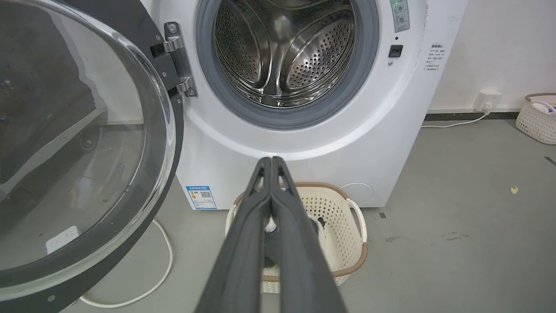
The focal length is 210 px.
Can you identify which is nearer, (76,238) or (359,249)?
(76,238)

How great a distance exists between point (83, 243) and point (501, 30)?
1419 millimetres

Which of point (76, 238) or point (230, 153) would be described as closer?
point (76, 238)

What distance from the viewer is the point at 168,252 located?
0.600 m

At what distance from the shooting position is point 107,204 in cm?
32.2

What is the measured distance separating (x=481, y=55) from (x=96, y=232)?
1.376m

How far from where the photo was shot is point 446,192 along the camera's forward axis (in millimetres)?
716

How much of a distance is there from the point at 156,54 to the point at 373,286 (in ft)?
2.241

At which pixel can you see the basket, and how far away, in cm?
[332, 190], 56.3 cm

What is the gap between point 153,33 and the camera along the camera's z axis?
0.328 meters

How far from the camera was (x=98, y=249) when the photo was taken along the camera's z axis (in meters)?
0.242

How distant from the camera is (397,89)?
425mm

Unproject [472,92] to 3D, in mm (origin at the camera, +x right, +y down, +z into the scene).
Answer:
(934, -282, 963)

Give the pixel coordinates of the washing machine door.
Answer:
(87, 144)

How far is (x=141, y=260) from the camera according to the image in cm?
58.7

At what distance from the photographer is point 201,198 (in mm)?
637

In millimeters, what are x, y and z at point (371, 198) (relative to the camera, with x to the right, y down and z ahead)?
(283, 140, 624)

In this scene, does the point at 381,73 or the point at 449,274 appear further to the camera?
the point at 449,274

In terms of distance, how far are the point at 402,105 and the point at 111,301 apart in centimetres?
82.6
